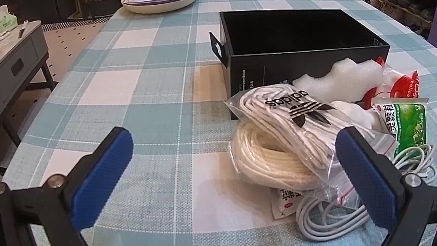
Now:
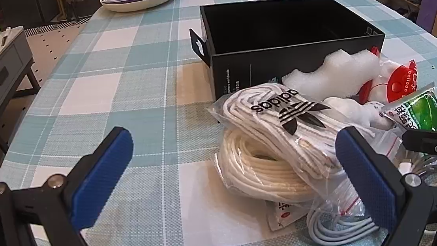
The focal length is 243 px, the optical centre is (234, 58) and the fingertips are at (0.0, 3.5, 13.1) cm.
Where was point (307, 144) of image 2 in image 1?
[314, 137]
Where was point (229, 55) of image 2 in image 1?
[245, 56]
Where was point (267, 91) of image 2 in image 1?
[280, 90]
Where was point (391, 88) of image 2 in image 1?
[394, 96]
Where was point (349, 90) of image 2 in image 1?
[354, 95]
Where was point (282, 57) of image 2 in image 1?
[294, 62]
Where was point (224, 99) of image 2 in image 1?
[240, 95]
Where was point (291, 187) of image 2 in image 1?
[296, 175]
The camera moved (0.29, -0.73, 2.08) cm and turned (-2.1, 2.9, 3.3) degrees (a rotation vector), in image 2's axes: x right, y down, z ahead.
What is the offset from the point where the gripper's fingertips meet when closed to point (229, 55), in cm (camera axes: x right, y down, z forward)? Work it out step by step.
Same point in image 1: (245, 56)
Lens distortion: small
Without the rotation = (245, 56) rotated by (2.1, -2.9, -3.3) degrees = (232, 47)
Disparity in y = 47 − 55 = -8 px, too small to triangulate
Depth by eye ≈ 18.9 cm
Right of the camera = (x − centre x) × depth / focal length = (229 − 234) × 18.9 / 243 = -0.4 cm
Down from the camera = (y − centre y) × depth / focal length = (55 − 58) × 18.9 / 243 = -0.2 cm
From the fingertips = (right, down, depth) − fingertips = (-0.4, -0.2, 18.9) − (0.0, 3.5, 13.1) = (-0.4, -3.7, 5.8) cm
If I closed now, would that point be between the fingertips? no
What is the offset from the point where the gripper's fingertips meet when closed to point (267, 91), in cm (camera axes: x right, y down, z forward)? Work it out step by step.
Same point in image 1: (280, 90)
Lens distortion: small
Without the rotation = (280, 90) rotated by (2.1, -2.9, -3.3) degrees = (269, 78)
Disparity in y = 78 − 91 = -13 px
Pixels from centre = 78 − 58 = 20 px
Depth = (focal length × move down − pixels from centre × move ahead) / disparity = (243 × (-0.73) − 20 × 2.08) / (-13) = (-177.39 − 41.6) / (-13) = -218.99 / (-13) = 16.8 cm
Right of the camera = (x − centre x) × depth / focal length = (267 − 234) × 16.8 / 243 = 2.3 cm
Down from the camera = (y − centre y) × depth / focal length = (91 − 58) × 16.8 / 243 = 2.3 cm
From the fingertips = (right, down, depth) − fingertips = (2.3, 2.3, 16.8) − (0.0, 3.5, 13.1) = (2.3, -1.2, 3.7) cm
If I closed now, would that point be between the fingertips? no
